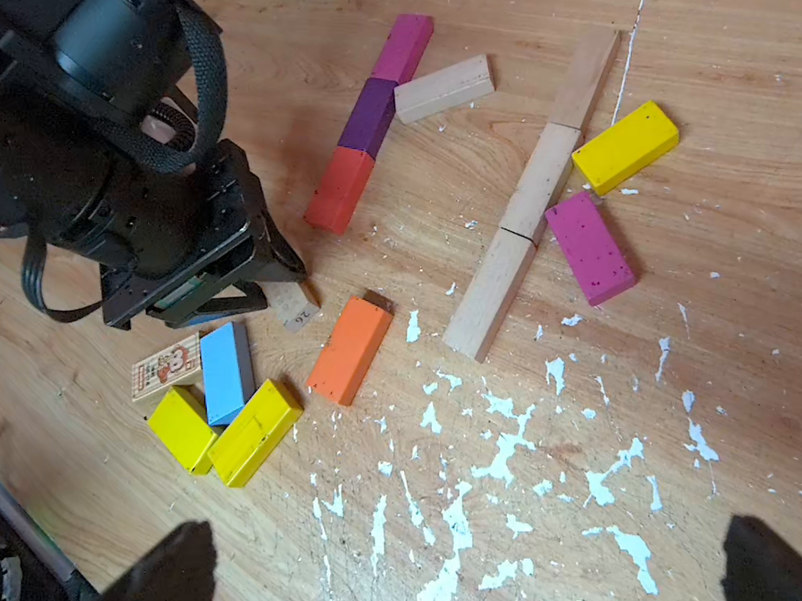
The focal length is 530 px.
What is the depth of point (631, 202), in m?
0.331
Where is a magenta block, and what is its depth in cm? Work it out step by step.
Location: (579, 228)
Edges: (564, 201), (614, 295)
Apparent size = √((614 - 564)² + (295 - 201)²) = 106 px
Physical size ≈ 6.2 cm
Depth = focal length × physical size / apparent size = 530 × 6.2 / 106 = 31.0 cm
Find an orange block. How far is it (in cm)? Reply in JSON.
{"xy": [362, 324], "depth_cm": 34.6}
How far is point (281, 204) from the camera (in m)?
0.428
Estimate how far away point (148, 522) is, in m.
0.359
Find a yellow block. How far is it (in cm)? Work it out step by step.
Location: (642, 135)
Edges: (585, 175), (668, 118)
Apparent size = √((668 - 585)² + (175 - 118)²) = 101 px
Physical size ≈ 6.0 cm
Depth = focal length × physical size / apparent size = 530 × 6.0 / 101 = 31.5 cm
